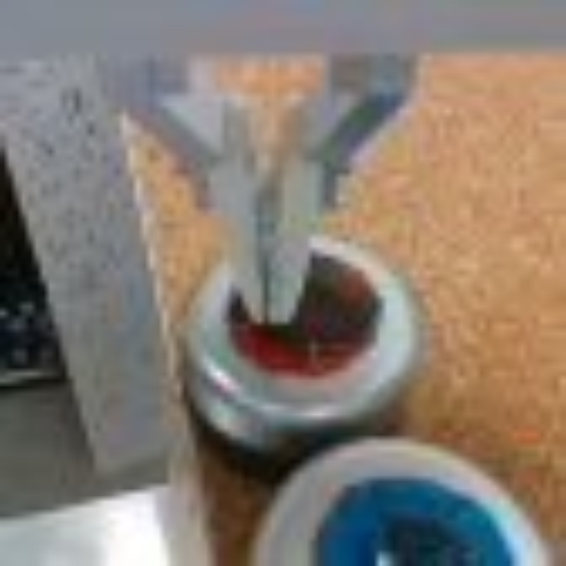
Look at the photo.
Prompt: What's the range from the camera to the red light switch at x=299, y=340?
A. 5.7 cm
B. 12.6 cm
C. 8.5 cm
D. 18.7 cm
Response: D

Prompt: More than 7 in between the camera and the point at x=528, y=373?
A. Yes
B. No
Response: A

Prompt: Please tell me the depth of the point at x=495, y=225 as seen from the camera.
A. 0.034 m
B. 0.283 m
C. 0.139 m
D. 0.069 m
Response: B

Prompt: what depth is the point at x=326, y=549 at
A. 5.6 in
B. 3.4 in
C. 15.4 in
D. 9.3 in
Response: A

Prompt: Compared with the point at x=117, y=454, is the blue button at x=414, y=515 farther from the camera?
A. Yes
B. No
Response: B

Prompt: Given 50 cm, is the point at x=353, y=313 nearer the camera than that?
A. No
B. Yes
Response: B

